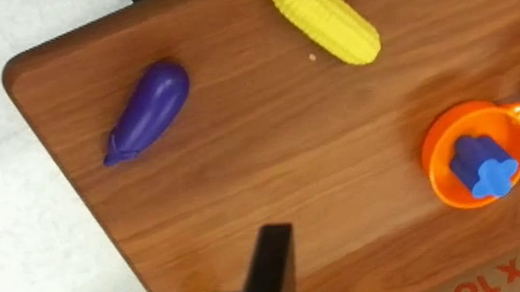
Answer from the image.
Width-wise, the purple eggplant toy seen at column 151, row 111 comes in at 3.1 centimeters.
In camera coordinates, the yellow corn toy seen at column 324, row 17 has a depth of 45.0 centimeters.
In this image, the depth of the purple eggplant toy seen at column 151, row 111 is roughly 46.5 centimeters.
The depth of the wooden table is 54.5 centimeters.
